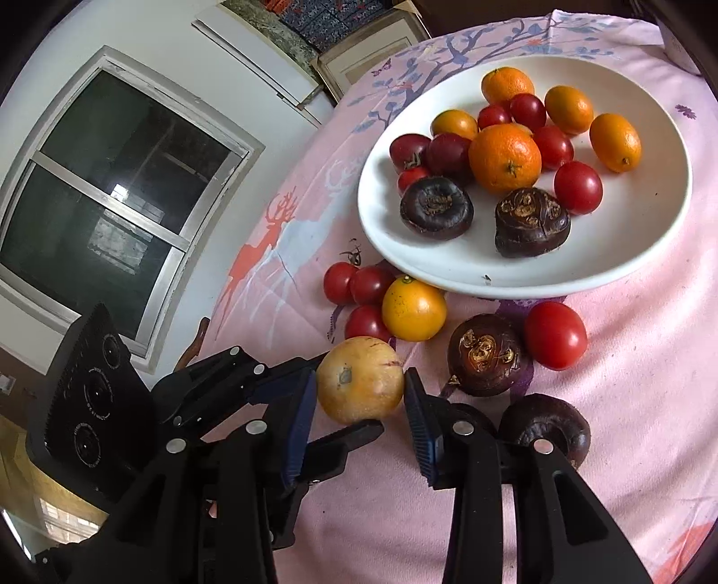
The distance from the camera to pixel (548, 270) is 11.4 cm.
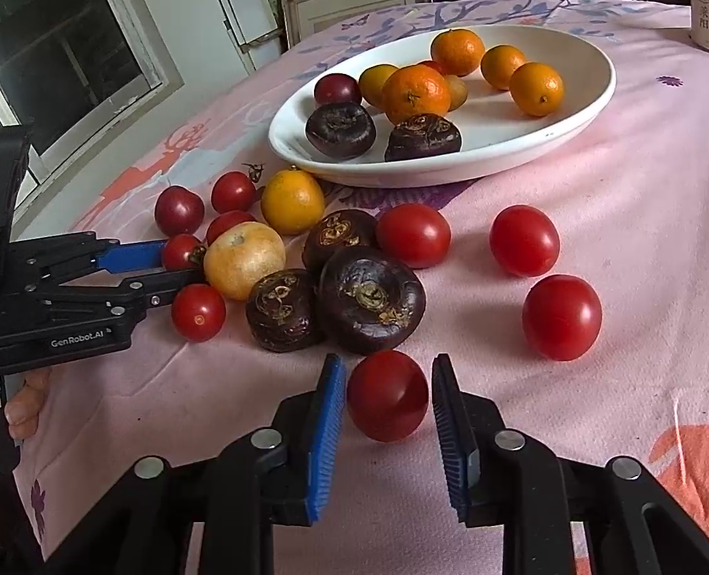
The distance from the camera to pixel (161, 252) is 22.5 cm.
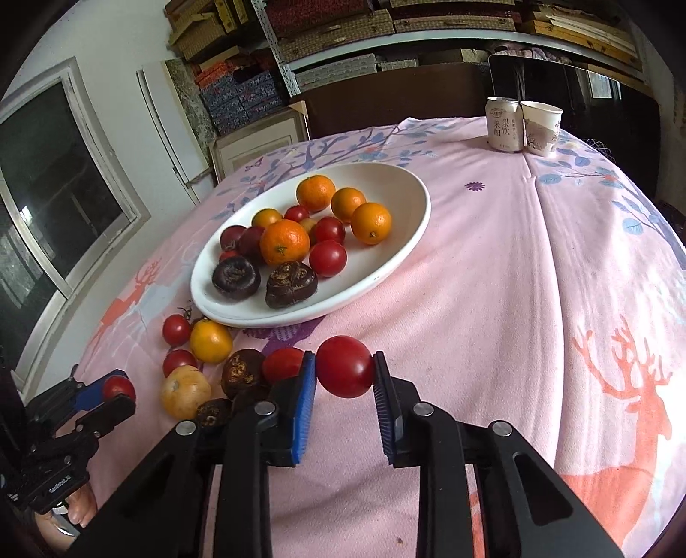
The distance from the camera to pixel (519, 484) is 4.2 cm.
